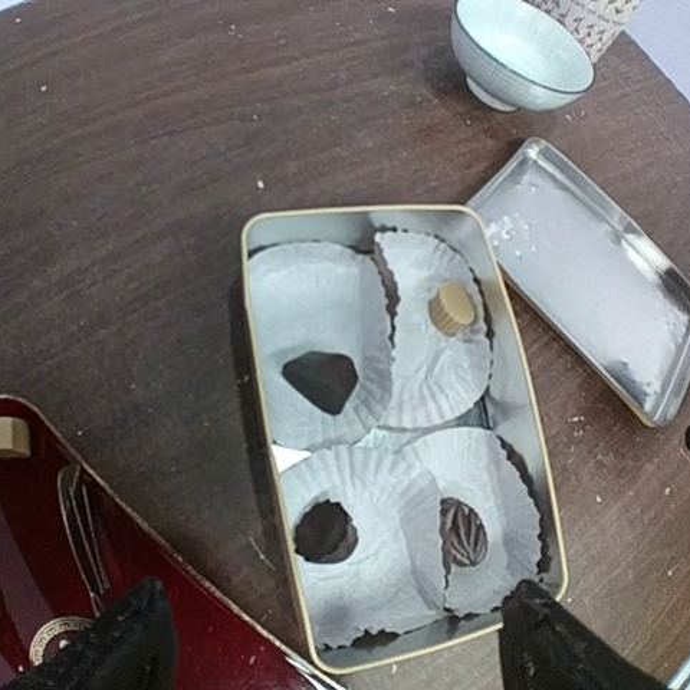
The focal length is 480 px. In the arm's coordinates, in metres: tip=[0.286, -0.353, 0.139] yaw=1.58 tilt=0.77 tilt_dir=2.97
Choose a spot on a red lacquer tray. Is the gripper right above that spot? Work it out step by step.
Red lacquer tray: at (2, 499)
Where the gripper would land: (300, 571)
Error right in the picture ≈ -0.142 m
Error up in the picture ≈ 0.015 m
Picture right, in the arm's axes = (cos(yaw), sin(yaw)) = (cos(1.58), sin(1.58)) = (-0.009, 1.000)
Picture up, in the arm's axes = (-sin(yaw), cos(yaw)) = (-1.000, -0.009)
Move = error right * picture right + error up * picture up = -0.142 * (-0.009, 1.000) + 0.015 * (-1.000, -0.009) = (-0.014, -0.142) m
Target = tip + move = (0.286, -0.353) + (-0.014, -0.142) = (0.272, -0.495) m
Distance to move = sqrt((-0.014)^2 + (-0.142)^2) = 0.143 m
Lined up (within 0.02 m)? 0.143 >= 0.02, so no
